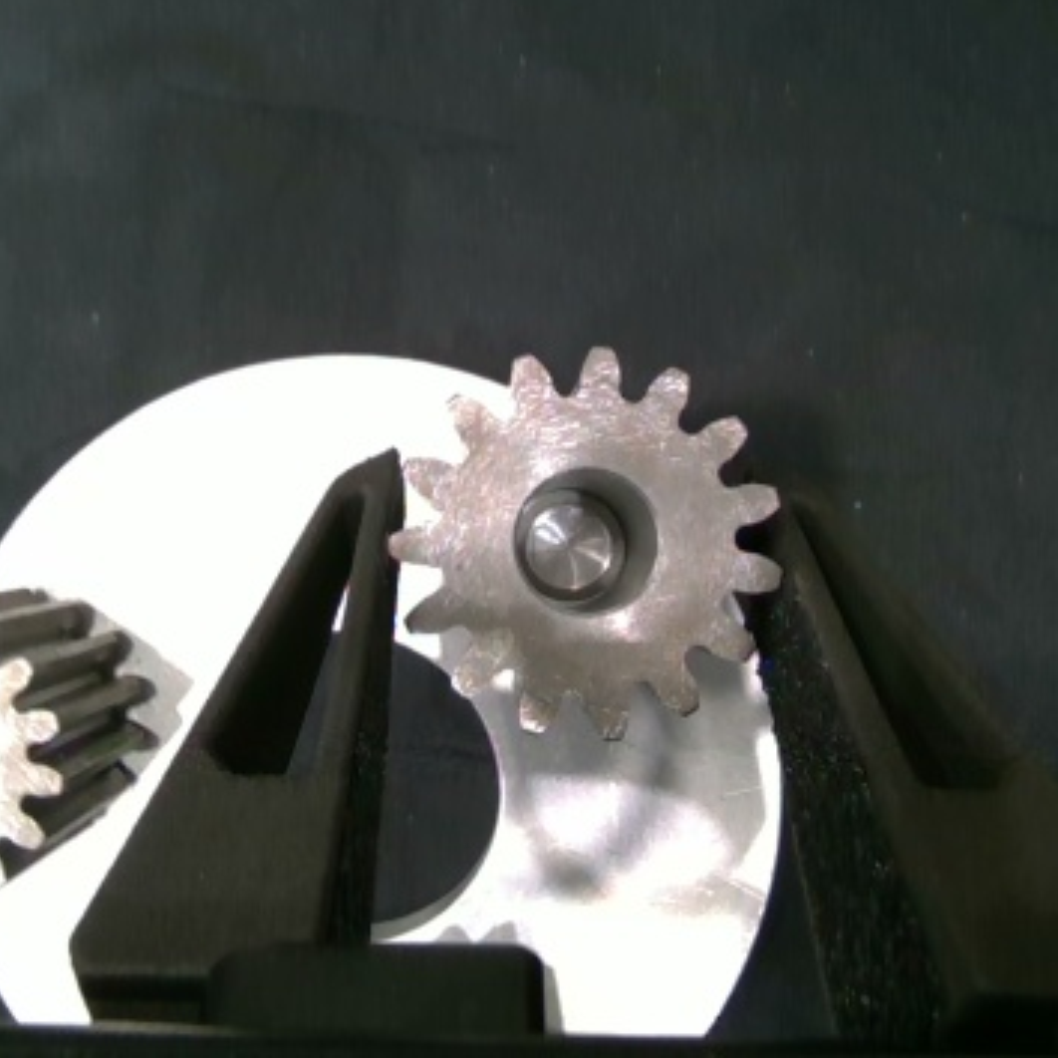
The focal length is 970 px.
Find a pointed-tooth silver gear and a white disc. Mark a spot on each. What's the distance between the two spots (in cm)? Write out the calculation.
Pointed-tooth silver gear: pixel (596, 455), depth ≈ 10.2 cm
White disc: pixel (623, 877), depth ≈ 15.3 cm
Gap across the image ≈ 6.4 cm
Depth gap = 15.3 − 10.2 = 5.1 cm
Straight-line distance = √(gap across the image² + depth gap²) = √(6.4² + 5.1²) = 8.2 cm
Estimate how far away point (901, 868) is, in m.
0.073
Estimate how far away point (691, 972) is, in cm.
15.2
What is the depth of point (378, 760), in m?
0.094
